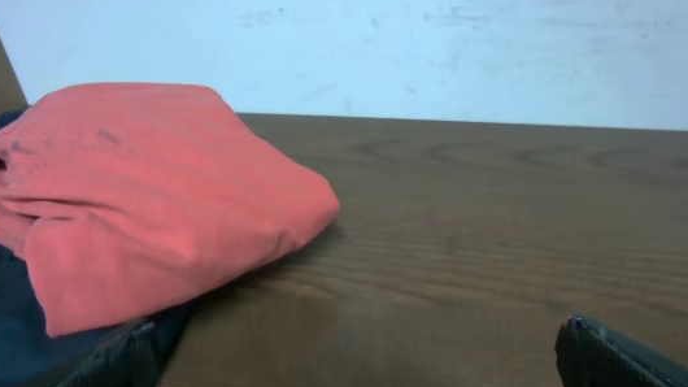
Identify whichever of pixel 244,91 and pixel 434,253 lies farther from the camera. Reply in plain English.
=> Pixel 244,91 is further away.
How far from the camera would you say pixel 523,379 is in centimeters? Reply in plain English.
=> It's roughly 26.4 centimetres from the lens.
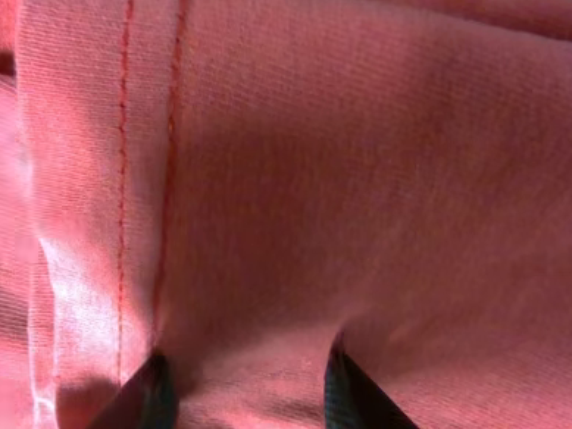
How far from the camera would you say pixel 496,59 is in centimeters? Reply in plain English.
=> It's roughly 8.0 centimetres from the lens.
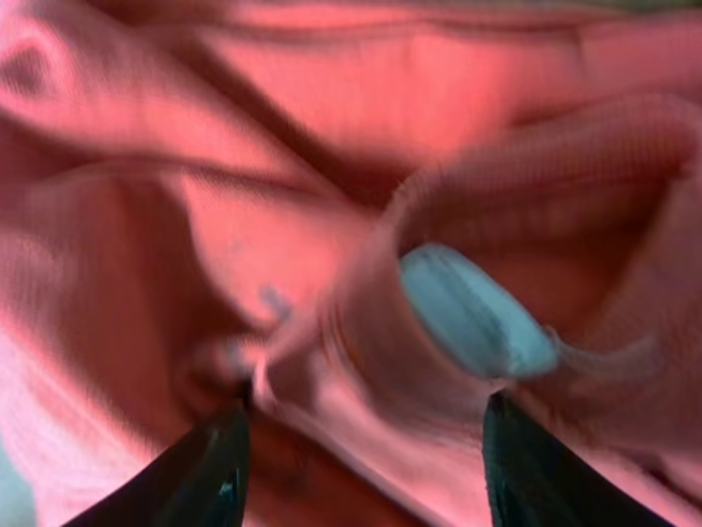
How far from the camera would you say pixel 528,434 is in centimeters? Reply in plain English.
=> It's roughly 7.5 centimetres from the lens.
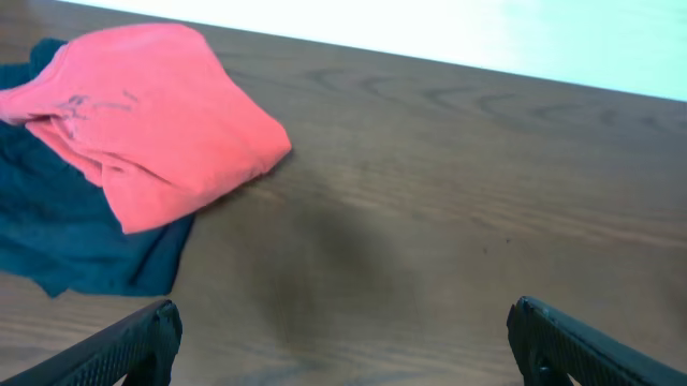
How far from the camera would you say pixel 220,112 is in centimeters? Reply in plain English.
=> It's roughly 38.1 centimetres from the lens.
